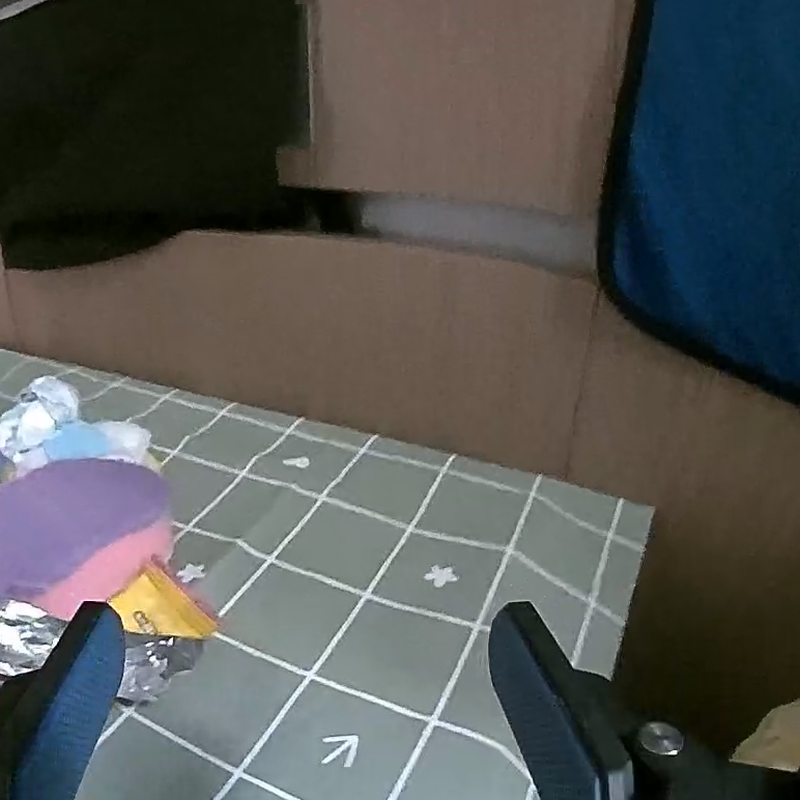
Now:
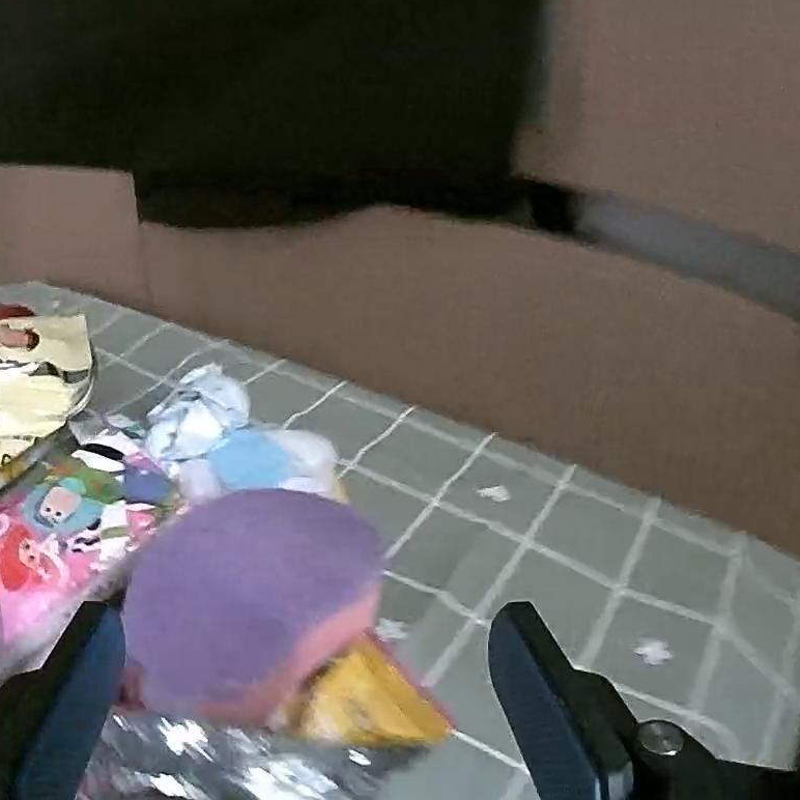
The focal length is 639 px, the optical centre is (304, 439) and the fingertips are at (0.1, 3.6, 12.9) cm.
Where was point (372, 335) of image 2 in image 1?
[196, 344]
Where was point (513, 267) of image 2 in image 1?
[307, 268]
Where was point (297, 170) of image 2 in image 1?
[124, 206]
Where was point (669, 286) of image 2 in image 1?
[442, 262]
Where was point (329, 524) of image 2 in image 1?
[124, 479]
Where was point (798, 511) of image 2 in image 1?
[578, 440]
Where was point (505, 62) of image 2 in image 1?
[286, 92]
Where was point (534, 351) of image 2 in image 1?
[328, 338]
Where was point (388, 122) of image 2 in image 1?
[189, 157]
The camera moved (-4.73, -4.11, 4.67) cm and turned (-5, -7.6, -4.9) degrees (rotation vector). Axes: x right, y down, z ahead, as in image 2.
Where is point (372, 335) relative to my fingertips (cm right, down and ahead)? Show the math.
Same point in image 1: (196, 344)
Lens distortion: small
Corrected for the turn = (196, 344) rotated by (5, 7.6, 4.9) degrees = (291, 282)
Disparity in x = 291 - 372 = -81 px
Pixels from centre = 291 - 304 = -13 px
Depth = (focal length * move right - pixels from centre * move ahead) / disparity = (639 * (-4.73) - (-13) * 4.67) / (-81) = (-3022.47 - (-60.71)) / (-81) = -2961.76 / (-81) = 36.6 cm
Right of the camera = (x - centre x) * depth / focal length = (372 - 304) * 36.6 / 639 = 3.9 cm
Down from the camera = (y - centre y) * depth / focal length = (335 - 439) * 36.6 / 639 = -6.0 cm
Offset = (right, down, depth) - fingertips = (3.9, -6.0, 36.6) - (0.1, 3.6, 12.9) = (3.8, -9.6, 23.7) cm
Between the fingers? no
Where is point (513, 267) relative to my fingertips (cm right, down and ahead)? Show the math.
Same point in image 1: (307, 268)
Lens distortion: too large to triangulate
Depth: about 28.6 cm
Right of the camera: about 10.0 cm
Down from the camera: about -8.2 cm
Offset = (right, down, depth) - fingertips = (10.0, -8.2, 28.6) - (0.1, 3.6, 12.9) = (9.9, -11.8, 15.7) cm
Between the fingers? no
